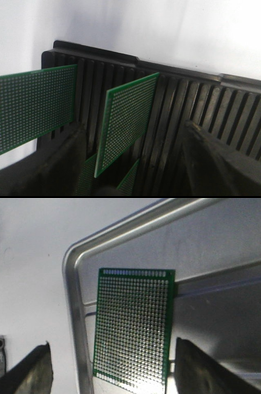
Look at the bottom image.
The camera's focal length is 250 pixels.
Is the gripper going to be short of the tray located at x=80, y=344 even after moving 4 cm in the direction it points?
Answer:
yes
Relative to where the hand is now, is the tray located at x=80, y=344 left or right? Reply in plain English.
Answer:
To center on the tray located at x=80, y=344, the arm must translate left.
